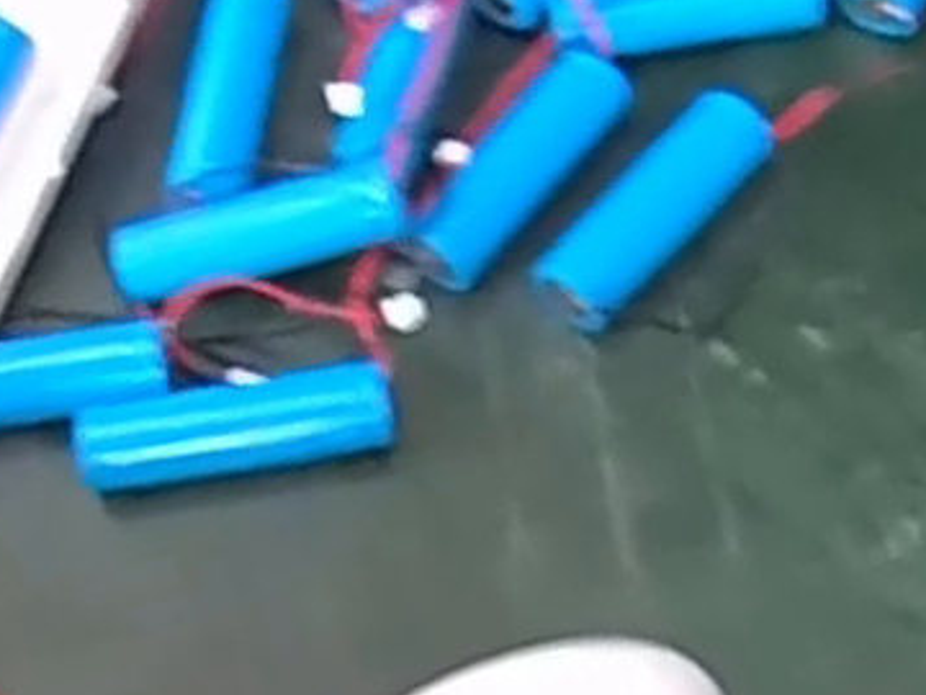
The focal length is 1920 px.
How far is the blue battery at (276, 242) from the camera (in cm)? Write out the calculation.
Edge pixels: (113, 278), (403, 193)
Real size: about 5.2 cm
Size in the image = sqrt((403 - 113)^2 + (278 - 193)^2) = 302 px
Distance = focal length * real size / size in the image = 1920 * 5.2 / 302 = 33.1 cm
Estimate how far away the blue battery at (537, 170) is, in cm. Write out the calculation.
Edge pixels: (611, 62), (426, 274)
Real size: about 5.1 cm
Size in the image = sqrt((611 - 426)^2 + (274 - 62)^2) = 281 px
Distance = focal length * real size / size in the image = 1920 * 5.1 / 281 = 34.8 cm
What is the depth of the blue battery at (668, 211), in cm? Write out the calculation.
Edge pixels: (563, 303), (758, 108)
Real size: about 4.9 cm
Size in the image = sqrt((758 - 563)^2 + (303 - 108)^2) = 276 px
Distance = focal length * real size / size in the image = 1920 * 4.9 / 276 = 34.1 cm
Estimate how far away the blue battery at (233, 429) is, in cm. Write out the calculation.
Edge pixels: (73, 457), (394, 404)
Real size: about 5.4 cm
Size in the image = sqrt((394 - 73)^2 + (457 - 404)^2) = 325 px
Distance = focal length * real size / size in the image = 1920 * 5.4 / 325 = 31.9 cm
